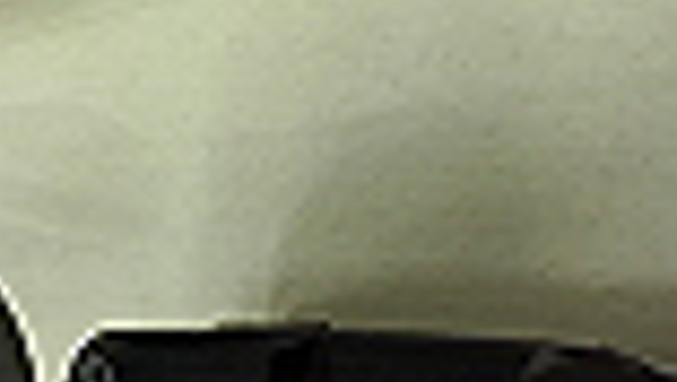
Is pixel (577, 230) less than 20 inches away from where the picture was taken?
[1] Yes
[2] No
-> 2
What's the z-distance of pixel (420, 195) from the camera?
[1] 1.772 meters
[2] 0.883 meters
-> 2
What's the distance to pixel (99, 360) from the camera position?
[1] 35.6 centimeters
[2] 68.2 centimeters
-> 2
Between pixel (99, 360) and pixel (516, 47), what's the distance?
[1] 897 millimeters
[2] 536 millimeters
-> 2
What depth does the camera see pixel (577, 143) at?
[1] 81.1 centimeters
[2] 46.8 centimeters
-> 1
